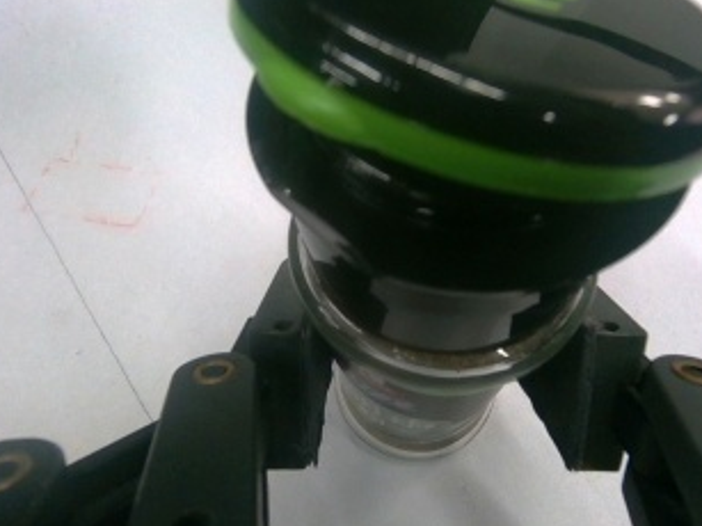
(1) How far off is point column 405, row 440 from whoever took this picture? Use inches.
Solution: 3.8in.
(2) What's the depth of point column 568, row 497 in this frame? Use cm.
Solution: Estimated at 11.8cm.
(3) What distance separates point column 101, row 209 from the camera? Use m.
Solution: It's 0.171m away.
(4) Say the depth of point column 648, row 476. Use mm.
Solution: It's about 64mm away.
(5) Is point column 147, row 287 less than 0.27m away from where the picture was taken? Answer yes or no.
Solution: Yes.
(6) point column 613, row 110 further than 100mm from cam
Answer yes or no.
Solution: No.
